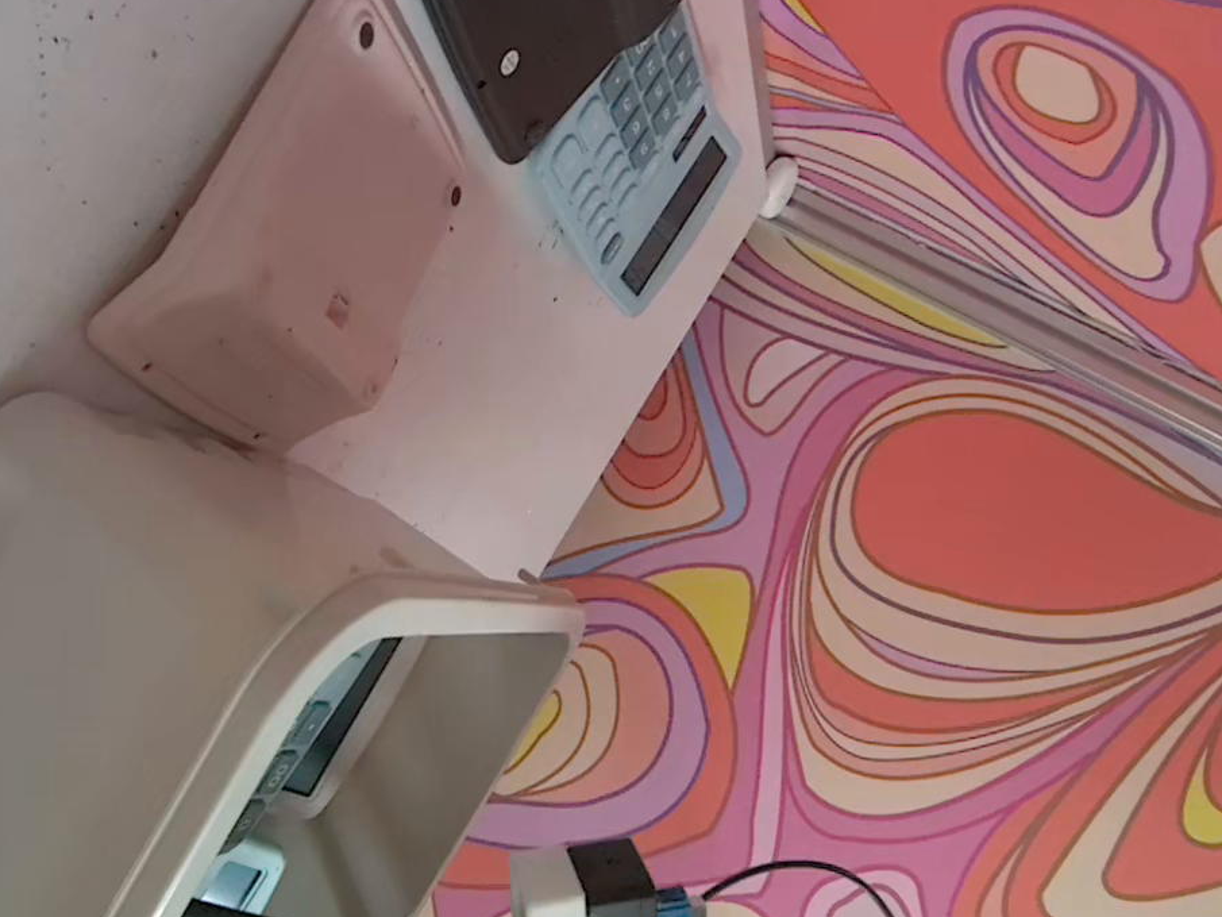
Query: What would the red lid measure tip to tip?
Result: I don't see the red lid anywhere in the frame.
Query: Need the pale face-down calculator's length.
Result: Taking its longest dimension, the pale face-down calculator measures about 14.7 centimeters.
